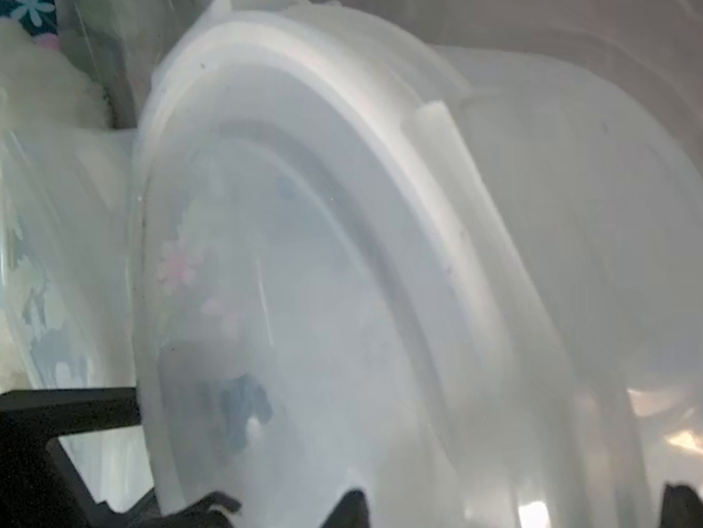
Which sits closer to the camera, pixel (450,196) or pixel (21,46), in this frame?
pixel (450,196)
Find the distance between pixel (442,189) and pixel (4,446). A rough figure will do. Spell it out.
eighteen centimetres
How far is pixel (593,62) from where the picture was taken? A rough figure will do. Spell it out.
fourteen centimetres
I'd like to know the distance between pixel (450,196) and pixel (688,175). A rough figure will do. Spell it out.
eight centimetres
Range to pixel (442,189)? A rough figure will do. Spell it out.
nine centimetres
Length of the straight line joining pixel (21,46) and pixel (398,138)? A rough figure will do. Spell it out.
forty-three centimetres
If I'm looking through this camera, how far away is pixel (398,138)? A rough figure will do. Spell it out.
nine centimetres
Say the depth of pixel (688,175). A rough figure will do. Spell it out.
thirteen centimetres
